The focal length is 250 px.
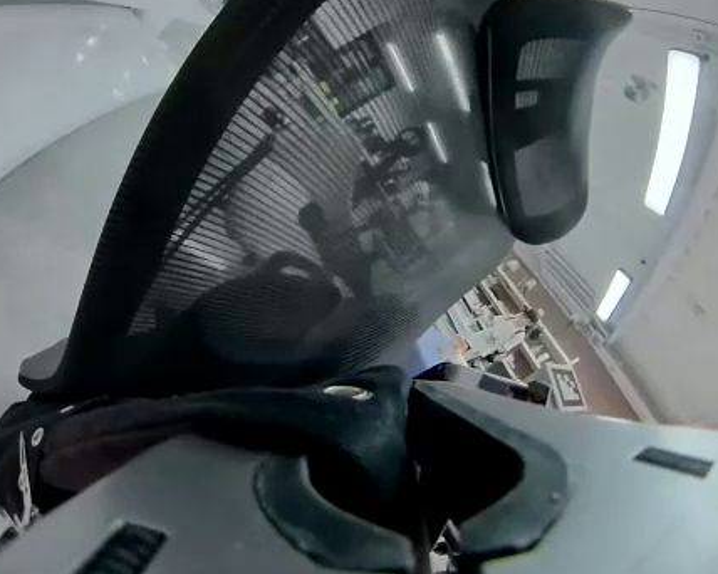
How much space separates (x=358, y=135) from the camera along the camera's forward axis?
15.5 centimetres

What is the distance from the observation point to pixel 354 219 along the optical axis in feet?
0.674

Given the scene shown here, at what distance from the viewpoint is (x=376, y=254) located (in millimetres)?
247

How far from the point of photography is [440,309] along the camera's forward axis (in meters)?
0.422

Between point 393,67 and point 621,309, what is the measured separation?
4.277m

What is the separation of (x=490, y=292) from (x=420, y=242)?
476.1cm

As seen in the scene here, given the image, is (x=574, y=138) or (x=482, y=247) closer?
(x=574, y=138)

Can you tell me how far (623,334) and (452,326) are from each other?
10.323ft

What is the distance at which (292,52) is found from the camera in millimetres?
103

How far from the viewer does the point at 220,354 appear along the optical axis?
21.2cm

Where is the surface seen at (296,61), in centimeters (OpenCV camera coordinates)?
(-3.9, -12.0, 10.7)

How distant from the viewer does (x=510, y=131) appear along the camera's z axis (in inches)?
8.14

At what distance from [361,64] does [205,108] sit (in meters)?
0.093

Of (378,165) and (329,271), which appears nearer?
(378,165)

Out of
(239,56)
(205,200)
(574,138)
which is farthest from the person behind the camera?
(574,138)

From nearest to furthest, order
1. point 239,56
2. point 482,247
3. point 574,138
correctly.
1. point 239,56
2. point 574,138
3. point 482,247

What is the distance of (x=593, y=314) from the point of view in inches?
122.78

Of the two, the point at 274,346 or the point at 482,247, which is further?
the point at 482,247

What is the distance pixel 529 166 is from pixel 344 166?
24.5 centimetres

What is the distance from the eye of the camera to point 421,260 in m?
0.298

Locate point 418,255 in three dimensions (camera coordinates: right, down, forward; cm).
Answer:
(6.9, -3.6, 28.9)

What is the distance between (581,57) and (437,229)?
0.231 meters

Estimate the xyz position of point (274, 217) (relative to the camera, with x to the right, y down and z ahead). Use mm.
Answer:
(-58, -46, 167)
